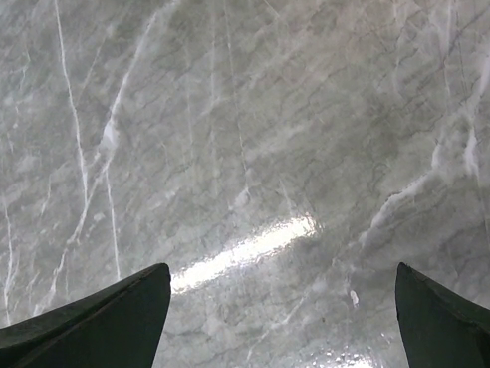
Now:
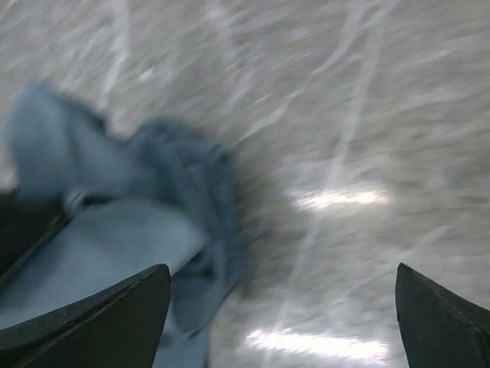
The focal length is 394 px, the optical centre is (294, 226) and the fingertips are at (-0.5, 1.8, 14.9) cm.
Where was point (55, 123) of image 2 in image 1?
out of view
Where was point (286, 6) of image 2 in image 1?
[20, 181]
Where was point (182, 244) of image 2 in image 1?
out of view
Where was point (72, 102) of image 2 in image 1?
out of view
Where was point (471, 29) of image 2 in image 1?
[186, 163]
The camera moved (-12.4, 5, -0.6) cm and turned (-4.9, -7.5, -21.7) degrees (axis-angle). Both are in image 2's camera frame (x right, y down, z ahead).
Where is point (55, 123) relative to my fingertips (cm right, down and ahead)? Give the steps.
Same point in image 1: out of view, so can't triangulate
Depth by eye ~ 22.5 cm
Right of the camera ~ -13.9 cm
Down from the camera ~ -6.0 cm
Offset = (right, down, depth) - fingertips = (-13.9, -6.0, 22.5) - (-0.5, 1.8, 14.9) = (-13.4, -7.8, 7.6) cm
Would closing now pinch that exact spot? no
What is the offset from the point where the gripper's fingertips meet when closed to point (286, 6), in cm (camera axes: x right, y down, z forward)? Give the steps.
Same point in image 1: (20, 181)
Lens distortion: small
With the camera's turn undone = (20, 181) rotated by (4.9, 7.5, 21.7) degrees = (123, 67)
Shift in x = 123 - 286 = -163 px
Pixels from centre = 123 - 294 = -171 px
Depth = (focal length * move right - pixels from centre * move ahead) / shift = (394 * (-12.4) - (-171) * (-0.6)) / (-163) = (-4885.6 - 102.6) / (-163) = -4988.2 / (-163) = 30.6 cm
Right of the camera ~ -0.7 cm
Down from the camera ~ -17.3 cm
Offset = (right, down, depth) - fingertips = (-0.7, -17.3, 30.6) - (-0.5, 1.8, 14.9) = (-0.2, -19.1, 15.7) cm
Would closing now pinch that exact spot? no
